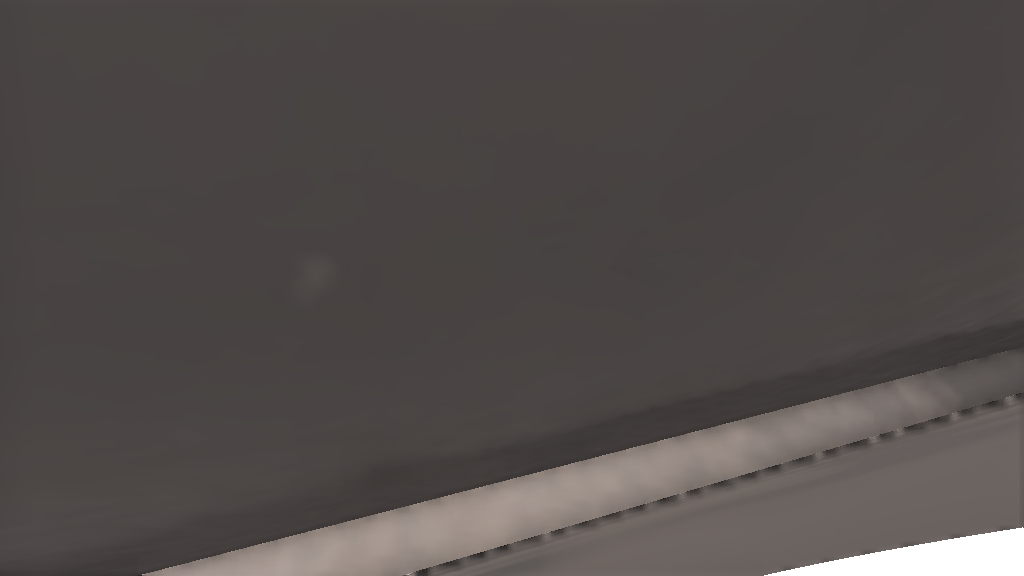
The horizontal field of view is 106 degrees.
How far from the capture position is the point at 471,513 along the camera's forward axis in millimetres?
704

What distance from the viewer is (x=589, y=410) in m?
0.428

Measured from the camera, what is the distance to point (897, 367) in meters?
0.765

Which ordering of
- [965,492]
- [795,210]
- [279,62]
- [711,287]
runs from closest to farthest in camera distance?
1. [965,492]
2. [279,62]
3. [795,210]
4. [711,287]

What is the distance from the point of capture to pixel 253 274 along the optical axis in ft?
0.441

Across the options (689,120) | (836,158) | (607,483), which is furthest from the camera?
(607,483)

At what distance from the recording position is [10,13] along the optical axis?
2.69 inches

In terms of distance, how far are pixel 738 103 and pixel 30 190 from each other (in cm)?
19.5

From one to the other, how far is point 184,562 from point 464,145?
864 mm

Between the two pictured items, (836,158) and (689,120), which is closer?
(689,120)

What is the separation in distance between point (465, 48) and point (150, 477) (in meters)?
0.357

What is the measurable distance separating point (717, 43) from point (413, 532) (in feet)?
2.601

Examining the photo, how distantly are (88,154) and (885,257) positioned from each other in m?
0.396

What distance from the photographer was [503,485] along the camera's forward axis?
735 mm

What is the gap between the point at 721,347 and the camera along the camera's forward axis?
0.349 m

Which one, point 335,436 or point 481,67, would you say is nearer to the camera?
point 481,67

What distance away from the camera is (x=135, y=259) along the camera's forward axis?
0.385 ft

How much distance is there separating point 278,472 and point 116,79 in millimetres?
349

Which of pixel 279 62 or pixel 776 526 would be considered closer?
pixel 776 526

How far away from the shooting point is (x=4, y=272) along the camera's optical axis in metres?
0.110

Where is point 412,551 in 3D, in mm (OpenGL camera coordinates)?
(-171, -453, -664)

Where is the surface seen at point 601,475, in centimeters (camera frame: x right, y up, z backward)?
(17.6, -36.9, -76.1)

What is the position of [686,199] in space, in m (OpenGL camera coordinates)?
(0.072, 0.036, -0.159)
